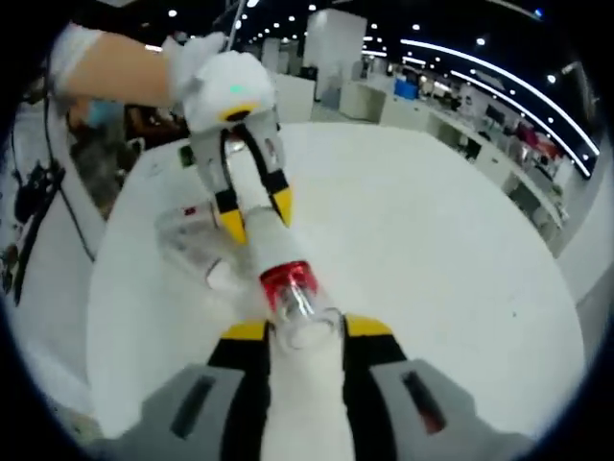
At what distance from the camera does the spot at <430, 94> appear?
333.1 cm
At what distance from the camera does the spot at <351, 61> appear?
265.4 cm
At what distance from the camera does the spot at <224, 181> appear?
17.8 cm
